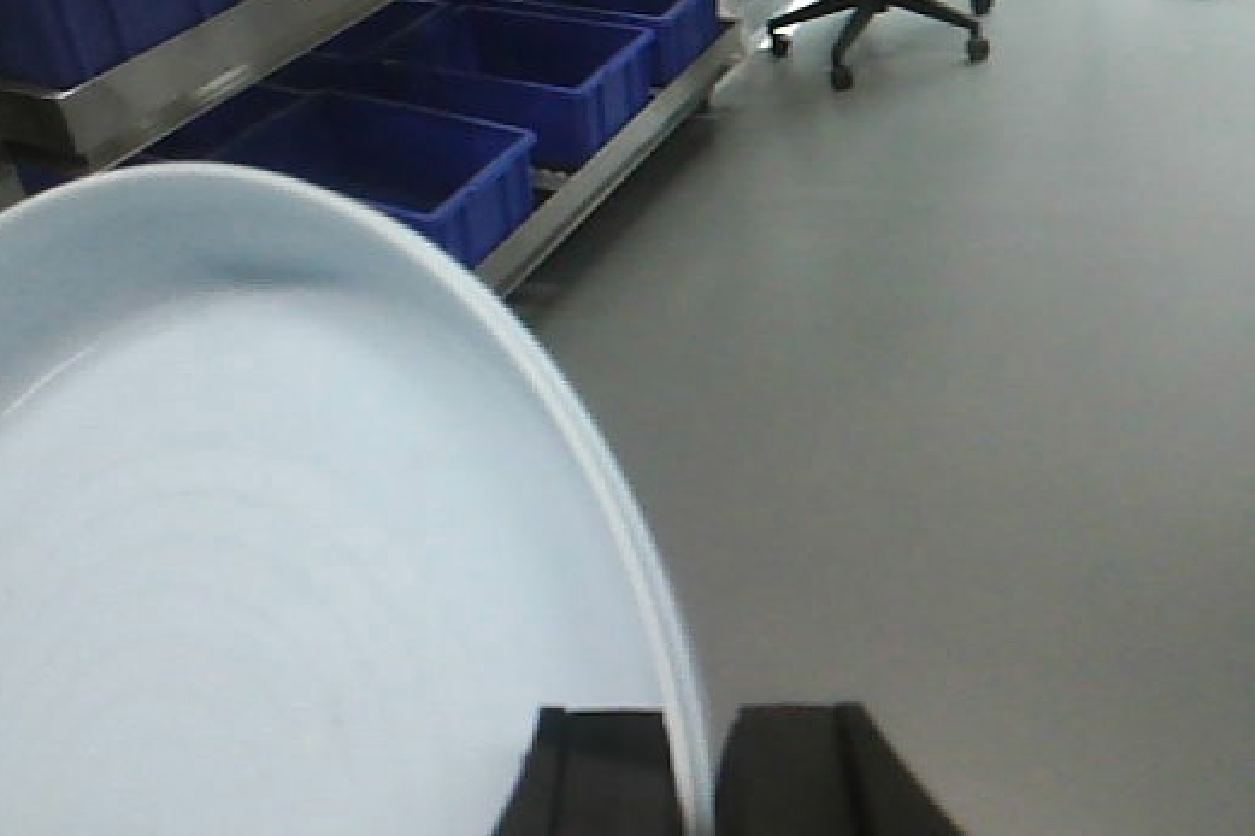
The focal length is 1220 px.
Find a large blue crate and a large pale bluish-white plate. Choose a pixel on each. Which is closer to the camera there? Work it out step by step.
Large blue crate: at (442, 172), depth ≈ 227.0 cm
Large pale bluish-white plate: at (280, 526), depth ≈ 17.8 cm
Compare the depths: 17.8 < 227.0
Closer: large pale bluish-white plate
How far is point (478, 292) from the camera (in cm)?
15.9
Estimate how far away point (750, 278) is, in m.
2.42
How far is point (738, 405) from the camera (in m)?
2.04
